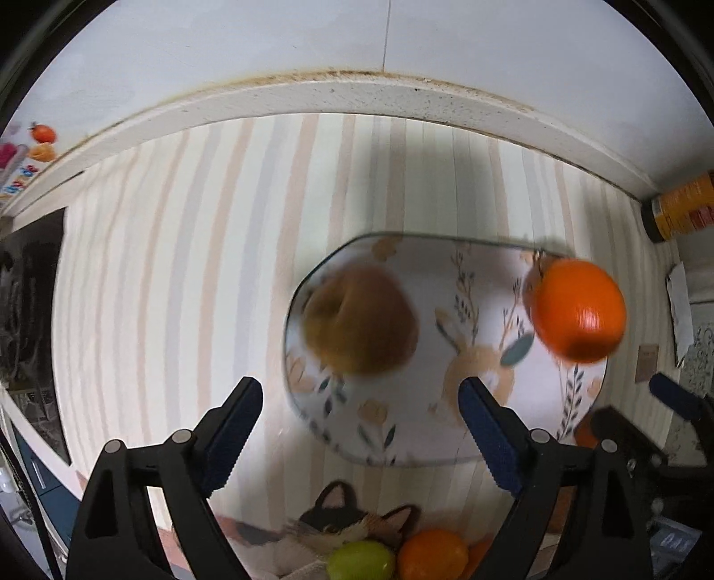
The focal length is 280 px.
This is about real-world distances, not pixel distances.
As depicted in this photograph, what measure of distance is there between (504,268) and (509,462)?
6.35 inches

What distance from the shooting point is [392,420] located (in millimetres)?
185

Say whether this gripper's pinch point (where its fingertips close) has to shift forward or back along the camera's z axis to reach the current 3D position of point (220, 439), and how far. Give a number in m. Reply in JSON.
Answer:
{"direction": "back", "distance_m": 0.061}

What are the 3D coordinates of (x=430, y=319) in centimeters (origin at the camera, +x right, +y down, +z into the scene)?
(5.2, 1.2, 19.3)

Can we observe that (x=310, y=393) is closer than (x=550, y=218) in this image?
Yes

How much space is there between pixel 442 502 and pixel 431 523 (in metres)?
0.027

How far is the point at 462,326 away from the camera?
0.634 feet

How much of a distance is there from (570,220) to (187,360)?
387 mm

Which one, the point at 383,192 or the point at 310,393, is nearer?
the point at 310,393

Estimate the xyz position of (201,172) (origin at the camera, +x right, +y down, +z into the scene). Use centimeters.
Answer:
(-15.0, -12.4, 20.8)

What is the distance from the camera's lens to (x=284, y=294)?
201 mm

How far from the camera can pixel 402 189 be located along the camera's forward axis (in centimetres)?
20.8

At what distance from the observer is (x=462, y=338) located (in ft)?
0.632

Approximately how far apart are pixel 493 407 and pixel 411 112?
24.6 centimetres

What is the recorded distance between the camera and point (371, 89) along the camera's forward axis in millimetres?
181

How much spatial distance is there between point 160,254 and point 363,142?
8.33 inches

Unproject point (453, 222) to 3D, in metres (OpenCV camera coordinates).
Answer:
(0.077, -0.065, 0.207)

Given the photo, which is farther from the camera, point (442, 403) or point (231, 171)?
point (231, 171)

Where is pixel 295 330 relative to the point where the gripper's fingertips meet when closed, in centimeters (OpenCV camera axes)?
(-4.1, -1.7, 4.3)

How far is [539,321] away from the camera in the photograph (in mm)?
162

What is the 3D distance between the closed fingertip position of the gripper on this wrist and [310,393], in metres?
0.061

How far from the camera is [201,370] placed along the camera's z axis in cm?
19.6

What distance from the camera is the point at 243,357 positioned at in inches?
7.78

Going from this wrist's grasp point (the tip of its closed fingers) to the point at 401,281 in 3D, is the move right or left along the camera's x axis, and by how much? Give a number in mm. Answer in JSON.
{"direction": "right", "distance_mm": 30}

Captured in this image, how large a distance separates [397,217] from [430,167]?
60mm
